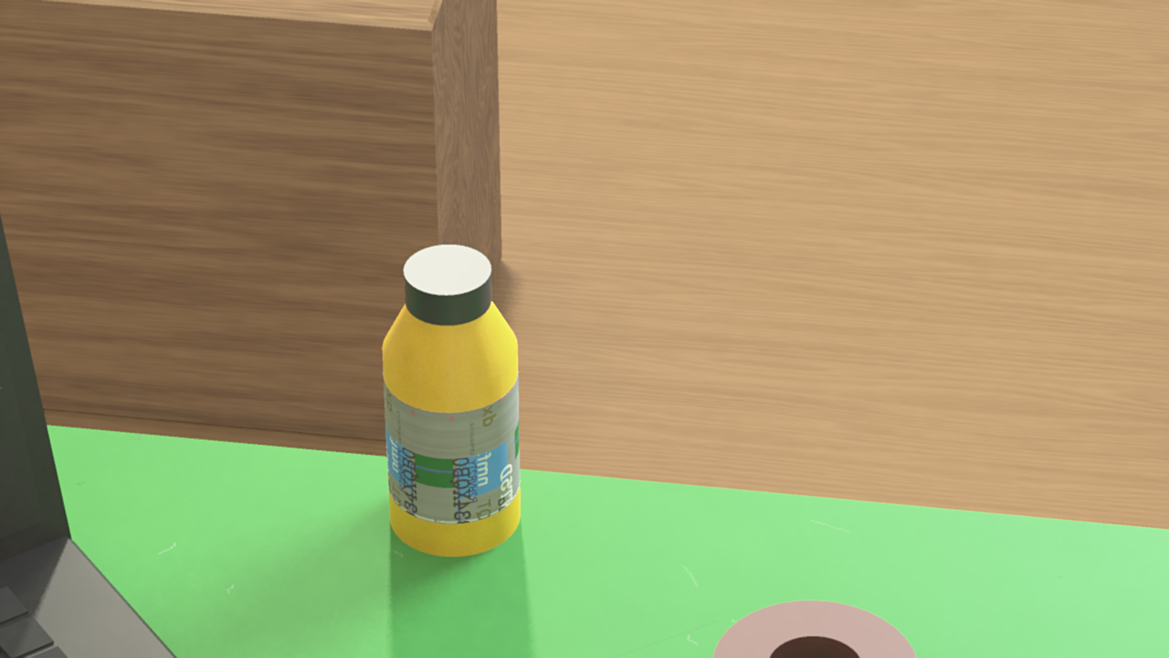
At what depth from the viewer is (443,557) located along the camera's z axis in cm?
127.6

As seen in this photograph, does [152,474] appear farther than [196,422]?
No

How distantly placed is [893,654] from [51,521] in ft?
0.984

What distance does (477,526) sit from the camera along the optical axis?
1.271 m

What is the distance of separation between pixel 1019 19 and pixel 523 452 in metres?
0.785

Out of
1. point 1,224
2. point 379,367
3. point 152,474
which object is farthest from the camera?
point 379,367

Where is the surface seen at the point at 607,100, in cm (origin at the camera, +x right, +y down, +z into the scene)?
(2.1, -20.4, 319.7)

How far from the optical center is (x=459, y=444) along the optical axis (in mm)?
1247

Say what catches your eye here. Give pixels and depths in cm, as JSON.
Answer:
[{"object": "bottle", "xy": [451, 408], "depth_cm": 123.8}]

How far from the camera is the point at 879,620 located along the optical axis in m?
1.219

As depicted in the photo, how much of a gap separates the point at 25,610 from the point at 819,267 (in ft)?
5.911

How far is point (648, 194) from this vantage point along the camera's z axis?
307.5 centimetres

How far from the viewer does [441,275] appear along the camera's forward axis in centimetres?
122.9

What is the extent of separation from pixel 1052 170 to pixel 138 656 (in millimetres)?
1983

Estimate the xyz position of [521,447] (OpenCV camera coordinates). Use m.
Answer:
(-0.049, 0.092, 2.791)

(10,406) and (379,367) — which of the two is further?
(379,367)

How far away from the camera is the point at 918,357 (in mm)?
2884

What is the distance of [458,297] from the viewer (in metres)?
1.221
